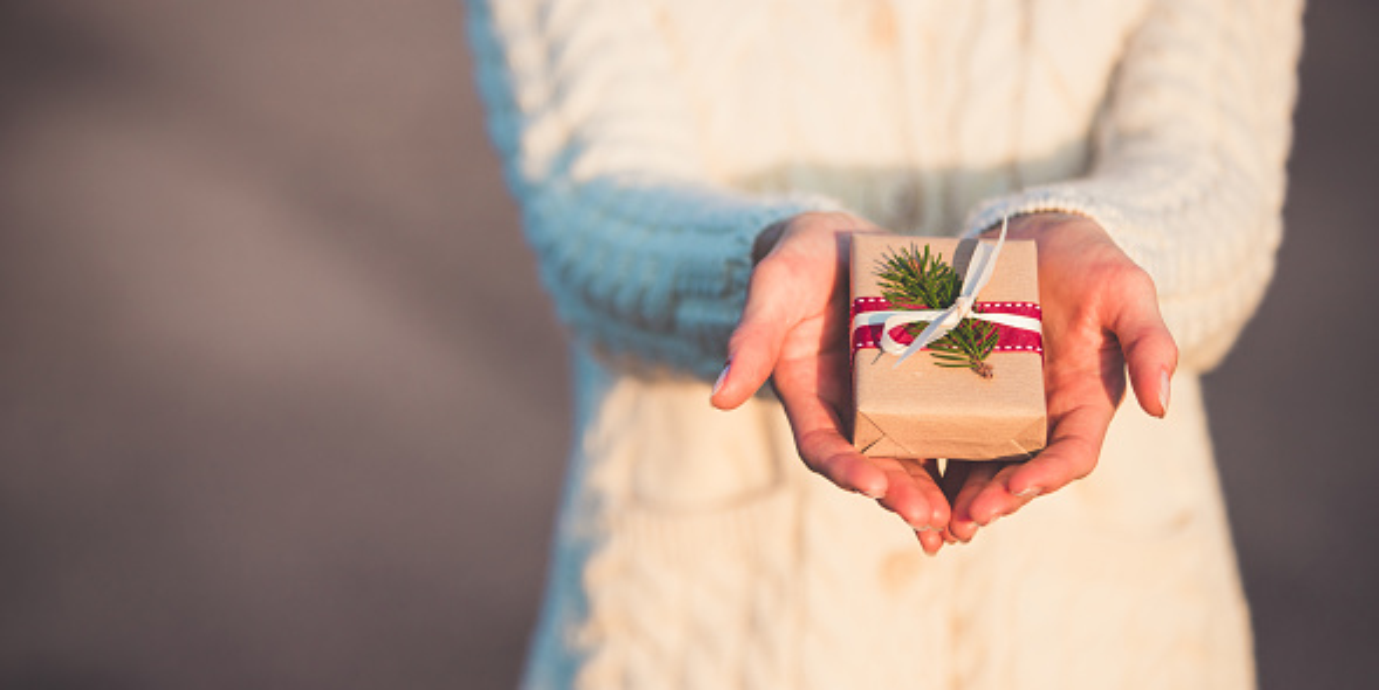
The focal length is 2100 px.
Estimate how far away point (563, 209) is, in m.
1.014
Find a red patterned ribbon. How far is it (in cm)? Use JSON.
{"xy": [982, 307], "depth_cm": 86.1}
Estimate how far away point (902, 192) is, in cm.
104.0
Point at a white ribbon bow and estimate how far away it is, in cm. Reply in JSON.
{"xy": [951, 312], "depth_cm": 85.7}
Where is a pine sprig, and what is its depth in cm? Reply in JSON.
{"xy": [937, 293], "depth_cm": 86.9}
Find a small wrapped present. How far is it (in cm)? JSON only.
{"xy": [947, 349], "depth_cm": 86.6}
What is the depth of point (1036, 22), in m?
1.028
